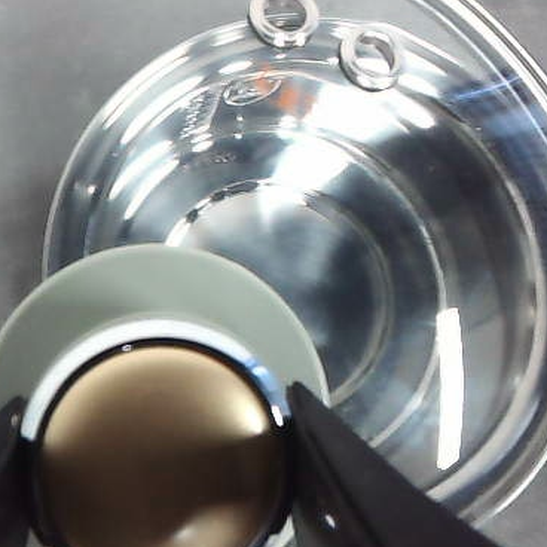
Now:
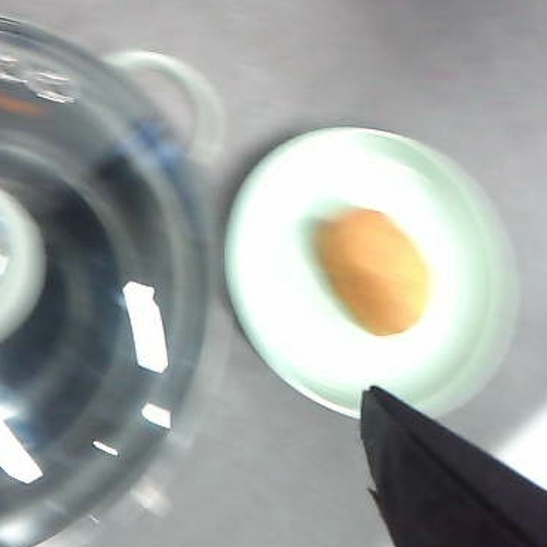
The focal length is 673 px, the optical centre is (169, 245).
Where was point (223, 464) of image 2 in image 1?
hidden
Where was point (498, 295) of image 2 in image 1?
out of view
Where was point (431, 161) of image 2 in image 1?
out of view
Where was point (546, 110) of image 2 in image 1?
out of view
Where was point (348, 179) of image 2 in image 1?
out of view
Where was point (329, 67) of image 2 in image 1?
out of view
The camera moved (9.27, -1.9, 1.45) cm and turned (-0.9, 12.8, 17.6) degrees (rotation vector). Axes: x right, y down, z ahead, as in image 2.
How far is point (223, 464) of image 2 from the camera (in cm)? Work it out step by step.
In image 1: hidden, so can't triangulate
Estimated depth ≈ 43.4 cm
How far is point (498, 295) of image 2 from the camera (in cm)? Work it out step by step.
In image 1: out of view, so can't triangulate
Estimated depth ≈ 48.7 cm
